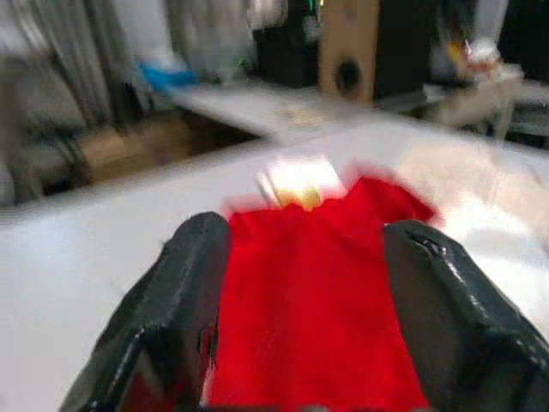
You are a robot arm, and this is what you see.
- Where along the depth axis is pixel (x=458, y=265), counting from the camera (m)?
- Around 0.070 m.
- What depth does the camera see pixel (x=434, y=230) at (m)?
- I'd estimate 0.082 m.
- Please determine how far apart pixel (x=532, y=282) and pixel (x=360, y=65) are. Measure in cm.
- It comes to 78.4 cm.
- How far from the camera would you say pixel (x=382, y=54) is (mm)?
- Roughly 867 mm.
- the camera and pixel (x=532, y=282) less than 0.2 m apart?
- No
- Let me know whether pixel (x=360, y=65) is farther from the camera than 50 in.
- No
